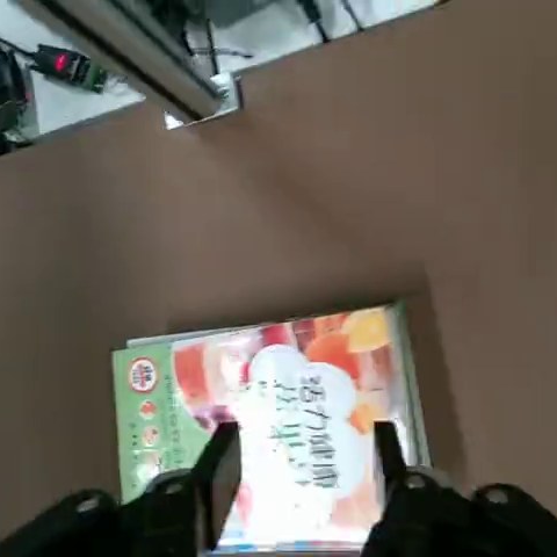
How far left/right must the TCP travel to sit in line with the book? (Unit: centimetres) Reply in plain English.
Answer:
Just about 1.3 cm left.
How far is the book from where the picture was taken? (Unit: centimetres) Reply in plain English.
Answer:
The book sits about 34.6 cm away.
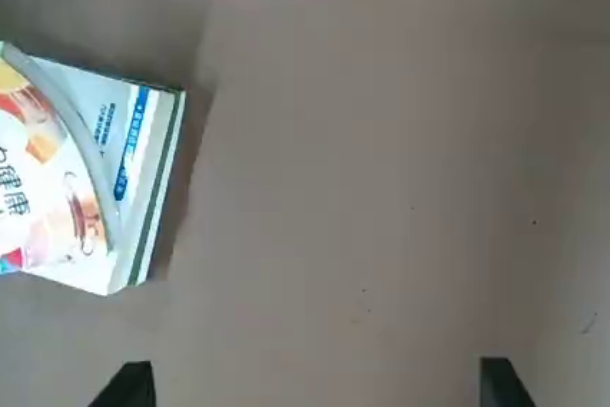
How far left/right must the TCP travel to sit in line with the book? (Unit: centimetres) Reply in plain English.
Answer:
Just about 23.6 cm left.
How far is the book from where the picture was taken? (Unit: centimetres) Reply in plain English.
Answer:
The book sits about 42.0 cm away.
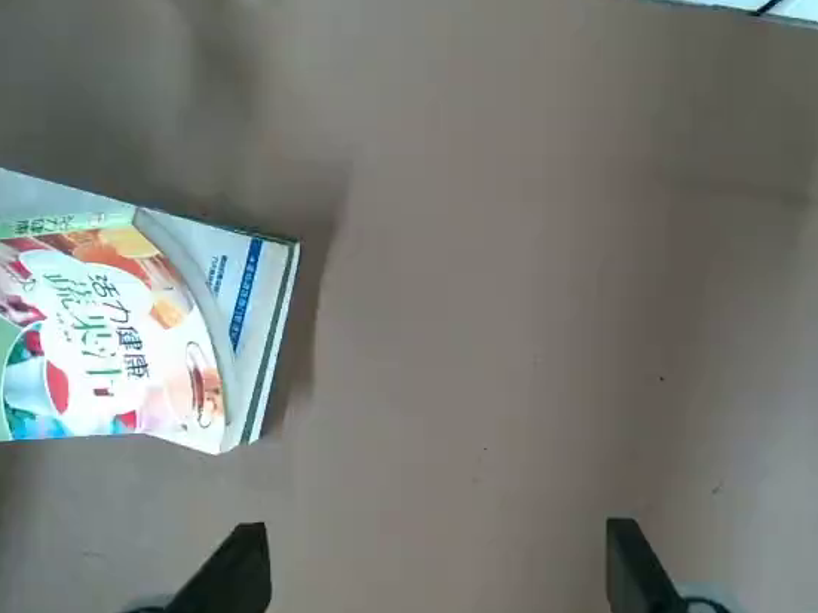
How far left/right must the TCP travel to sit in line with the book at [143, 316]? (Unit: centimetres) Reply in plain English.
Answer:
Just about 24.0 cm left.
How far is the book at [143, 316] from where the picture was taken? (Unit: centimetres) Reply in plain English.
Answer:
The book at [143, 316] sits about 42.8 cm away.
